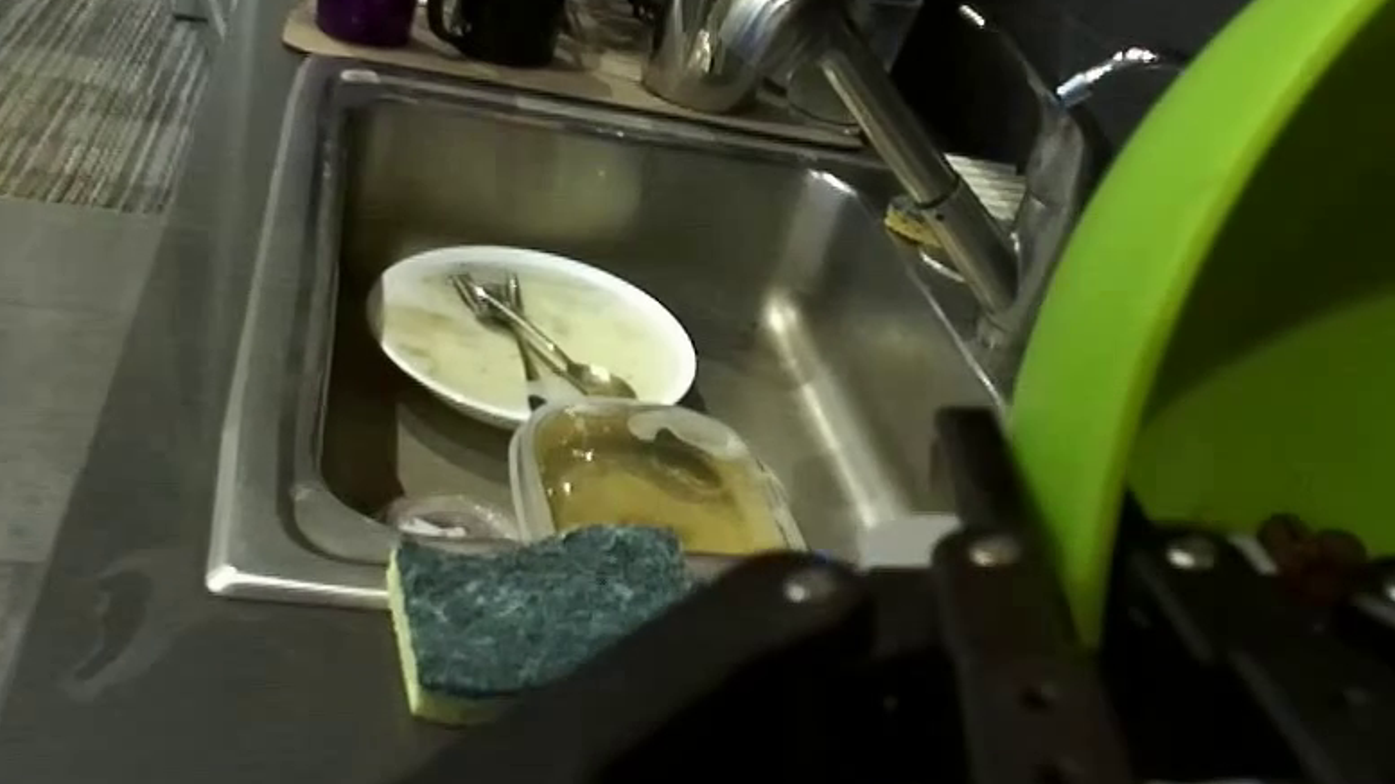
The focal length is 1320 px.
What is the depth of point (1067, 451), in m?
0.137
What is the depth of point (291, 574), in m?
0.461
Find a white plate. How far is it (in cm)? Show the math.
Position in the image: (623, 318)
Opposite edges: (377, 336), (688, 336)
Size in the image = 688 - 377 = 311 px
True size ≈ 21.3 cm
Depth = focal length * true size / size in the image = 1320 * 21.3 / 311 = 90.4 cm
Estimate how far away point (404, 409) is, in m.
0.791
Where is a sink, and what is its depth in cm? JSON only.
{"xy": [808, 370], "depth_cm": 98.1}
